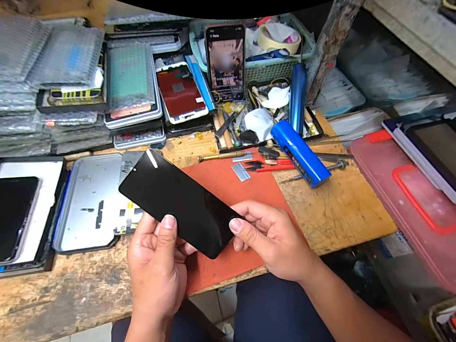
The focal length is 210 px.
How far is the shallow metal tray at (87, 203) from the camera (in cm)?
38.1
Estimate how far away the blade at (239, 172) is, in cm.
39.3
